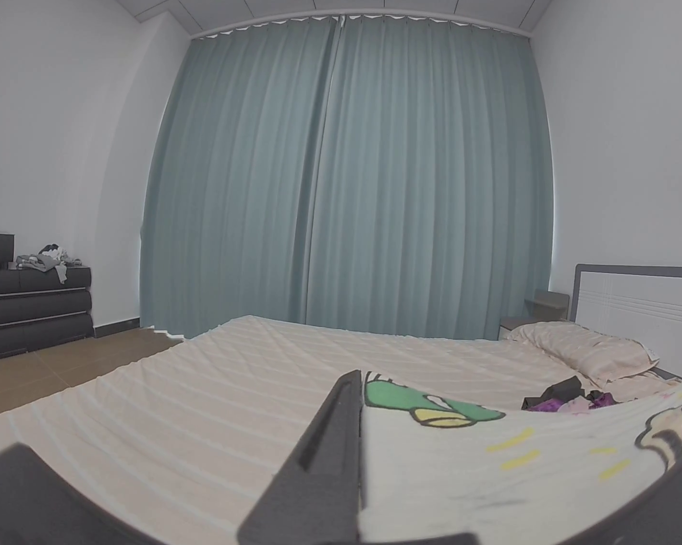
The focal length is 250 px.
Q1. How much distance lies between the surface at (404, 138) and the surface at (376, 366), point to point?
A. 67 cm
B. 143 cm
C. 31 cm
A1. B.

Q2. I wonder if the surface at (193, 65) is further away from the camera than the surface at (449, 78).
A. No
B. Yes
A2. B.

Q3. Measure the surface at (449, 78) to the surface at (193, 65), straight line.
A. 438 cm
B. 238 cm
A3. B.

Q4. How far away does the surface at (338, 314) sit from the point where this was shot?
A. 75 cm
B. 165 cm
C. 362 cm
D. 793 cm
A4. B.

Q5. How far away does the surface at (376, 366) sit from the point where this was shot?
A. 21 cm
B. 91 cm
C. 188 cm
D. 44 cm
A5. B.

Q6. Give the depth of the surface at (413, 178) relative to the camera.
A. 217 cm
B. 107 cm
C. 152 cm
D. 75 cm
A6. C.

